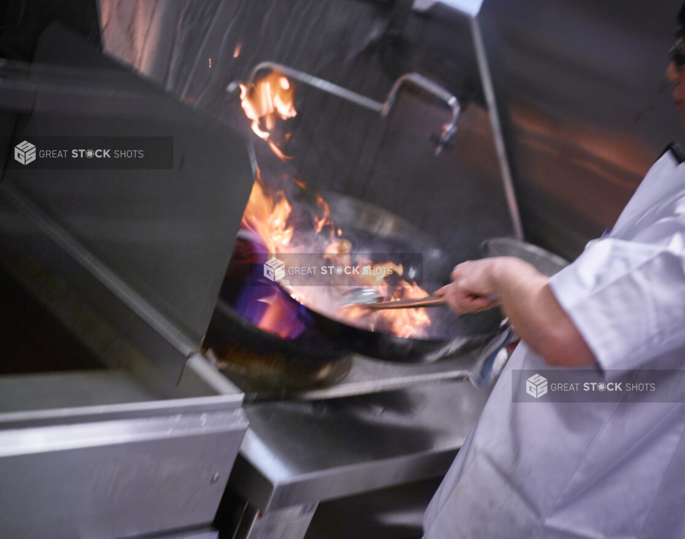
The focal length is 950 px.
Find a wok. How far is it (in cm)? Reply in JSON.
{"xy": [340, 332], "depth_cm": 131.6}
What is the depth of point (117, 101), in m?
1.372
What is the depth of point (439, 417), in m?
1.531
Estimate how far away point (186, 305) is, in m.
1.301
